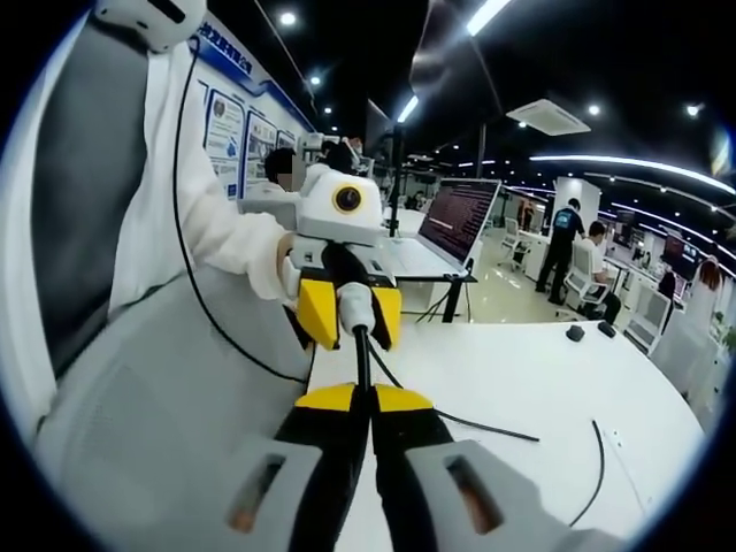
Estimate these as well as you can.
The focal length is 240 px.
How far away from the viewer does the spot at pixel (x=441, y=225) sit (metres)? around 0.703 m
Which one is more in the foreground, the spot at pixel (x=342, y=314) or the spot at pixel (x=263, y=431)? the spot at pixel (x=342, y=314)
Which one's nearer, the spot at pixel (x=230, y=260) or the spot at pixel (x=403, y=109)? the spot at pixel (x=230, y=260)
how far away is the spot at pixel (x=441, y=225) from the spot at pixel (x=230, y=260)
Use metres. around 0.601 m
